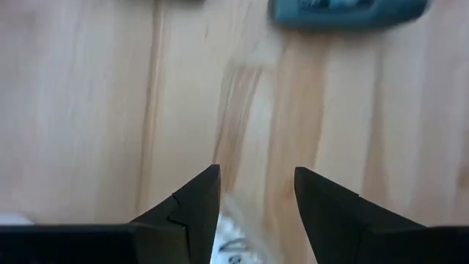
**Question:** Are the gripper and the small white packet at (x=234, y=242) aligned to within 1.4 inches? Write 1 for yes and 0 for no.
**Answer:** 0

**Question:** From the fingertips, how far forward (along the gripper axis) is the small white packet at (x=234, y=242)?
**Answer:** Around 4.2 centimetres forward.

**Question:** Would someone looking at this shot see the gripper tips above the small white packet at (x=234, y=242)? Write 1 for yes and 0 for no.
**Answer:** 1.

